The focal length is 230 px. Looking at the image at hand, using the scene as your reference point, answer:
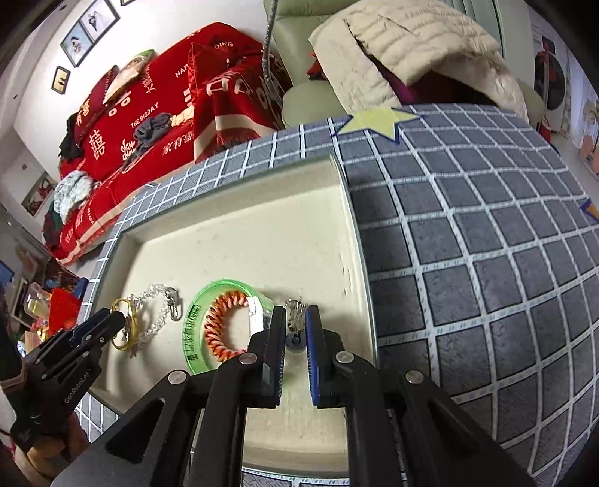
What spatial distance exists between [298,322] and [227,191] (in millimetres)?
140

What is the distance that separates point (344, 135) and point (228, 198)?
15.4cm

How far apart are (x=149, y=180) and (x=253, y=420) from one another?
1.146 metres

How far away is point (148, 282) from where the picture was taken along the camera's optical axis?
0.718 feet

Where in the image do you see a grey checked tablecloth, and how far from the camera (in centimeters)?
(468, 244), 12.7 centimeters

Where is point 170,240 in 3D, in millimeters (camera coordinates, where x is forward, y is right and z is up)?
(243, -143, 18)

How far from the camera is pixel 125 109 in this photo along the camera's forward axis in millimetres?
1074

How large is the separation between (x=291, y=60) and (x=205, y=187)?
84.7 centimetres

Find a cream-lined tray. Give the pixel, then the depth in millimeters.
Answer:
(243,244), 197 millimeters

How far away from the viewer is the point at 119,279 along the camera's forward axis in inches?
9.32

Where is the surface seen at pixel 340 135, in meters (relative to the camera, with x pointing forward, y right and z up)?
(0.245, 0.057, 0.144)

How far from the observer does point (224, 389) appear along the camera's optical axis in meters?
0.057

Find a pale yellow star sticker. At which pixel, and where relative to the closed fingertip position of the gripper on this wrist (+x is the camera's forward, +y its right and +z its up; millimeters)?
[378,120], offset (110, 107, 207)

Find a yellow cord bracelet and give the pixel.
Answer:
(125,330)

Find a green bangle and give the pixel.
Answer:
(198, 326)

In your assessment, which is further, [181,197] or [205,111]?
[205,111]

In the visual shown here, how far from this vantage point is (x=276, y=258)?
0.581 feet

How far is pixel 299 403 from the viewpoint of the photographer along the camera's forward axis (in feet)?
0.376

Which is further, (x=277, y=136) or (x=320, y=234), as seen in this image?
(x=277, y=136)

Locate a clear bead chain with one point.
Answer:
(161, 300)

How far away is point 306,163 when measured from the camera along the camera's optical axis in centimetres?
18.2

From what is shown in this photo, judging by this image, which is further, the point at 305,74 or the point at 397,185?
the point at 305,74

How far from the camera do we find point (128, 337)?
17.5cm
